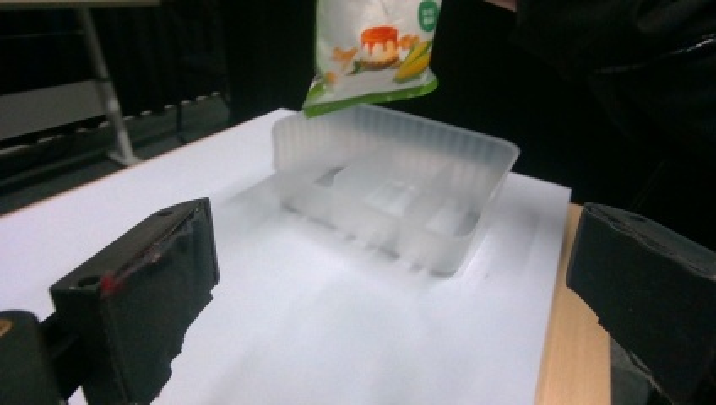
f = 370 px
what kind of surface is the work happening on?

A white tabletop or sheet, with light wood showing along the right side.

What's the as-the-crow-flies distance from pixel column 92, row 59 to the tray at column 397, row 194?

Somewhere around 1638mm.

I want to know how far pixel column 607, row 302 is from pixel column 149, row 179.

Just about 491mm.

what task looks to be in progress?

Probably putting a snack bag into, or taking it out of, a plastic container.

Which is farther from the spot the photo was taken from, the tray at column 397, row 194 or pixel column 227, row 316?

I'd go with the tray at column 397, row 194.

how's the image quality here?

It's soft and a bit blurry, with a bright foreground against a dark background.

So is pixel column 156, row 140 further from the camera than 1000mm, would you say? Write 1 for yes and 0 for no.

1

